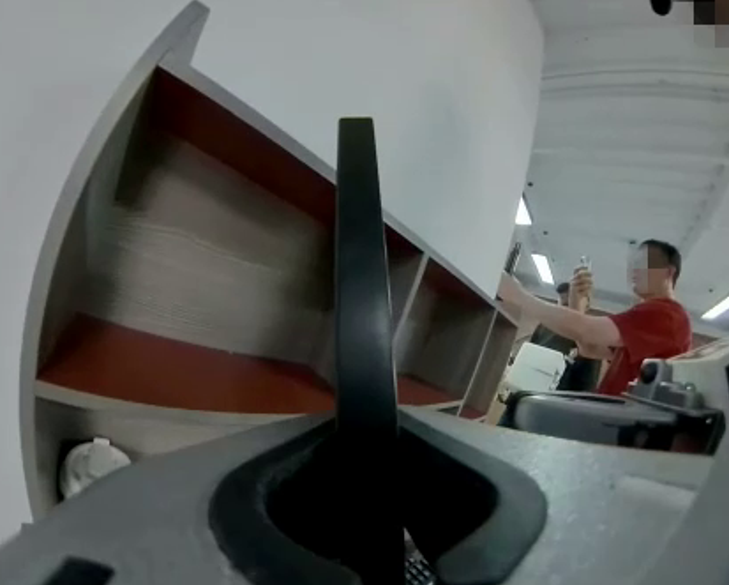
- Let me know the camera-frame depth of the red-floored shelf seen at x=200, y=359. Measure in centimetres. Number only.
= 25.1
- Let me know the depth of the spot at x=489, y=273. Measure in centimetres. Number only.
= 79.1
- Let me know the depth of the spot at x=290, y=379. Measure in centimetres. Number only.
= 31.1
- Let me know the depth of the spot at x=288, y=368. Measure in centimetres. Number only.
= 34.0
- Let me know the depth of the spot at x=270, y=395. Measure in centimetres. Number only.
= 25.0
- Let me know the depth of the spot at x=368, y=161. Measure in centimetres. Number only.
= 10.4
